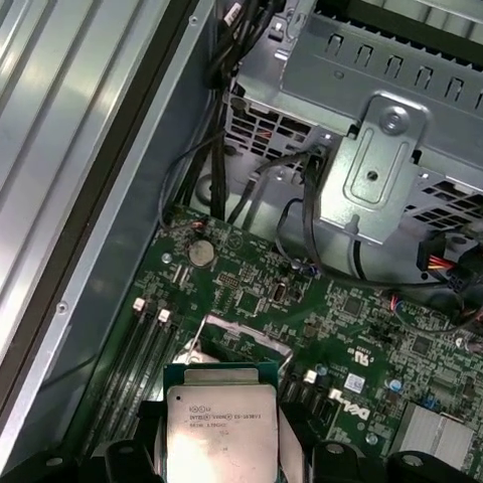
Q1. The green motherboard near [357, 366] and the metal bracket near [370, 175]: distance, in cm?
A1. 15.0 centimeters

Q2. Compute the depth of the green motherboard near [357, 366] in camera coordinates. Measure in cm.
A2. 30.0 centimeters

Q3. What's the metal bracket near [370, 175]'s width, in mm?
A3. 48 millimeters

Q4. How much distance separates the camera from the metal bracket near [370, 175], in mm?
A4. 234 millimeters

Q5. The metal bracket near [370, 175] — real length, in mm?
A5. 85 millimeters

